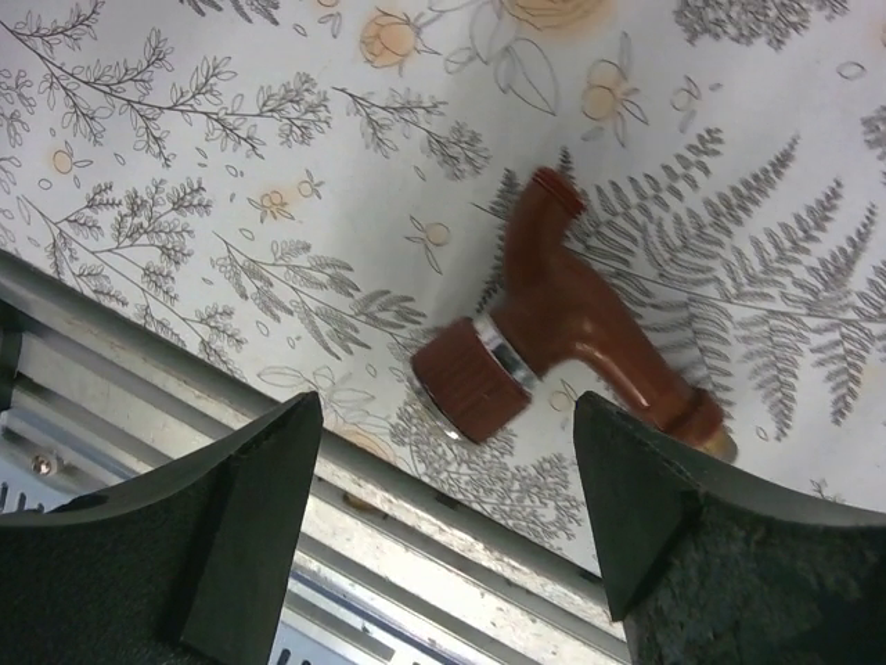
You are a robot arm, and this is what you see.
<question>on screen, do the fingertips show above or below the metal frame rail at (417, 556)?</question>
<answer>above</answer>
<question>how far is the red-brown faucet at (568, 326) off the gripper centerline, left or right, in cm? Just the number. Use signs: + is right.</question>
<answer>4</answer>
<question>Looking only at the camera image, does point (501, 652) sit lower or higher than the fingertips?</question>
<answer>lower</answer>
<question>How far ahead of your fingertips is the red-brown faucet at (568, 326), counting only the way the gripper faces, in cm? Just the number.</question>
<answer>3</answer>
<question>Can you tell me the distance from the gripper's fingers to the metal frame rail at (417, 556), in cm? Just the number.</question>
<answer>10</answer>
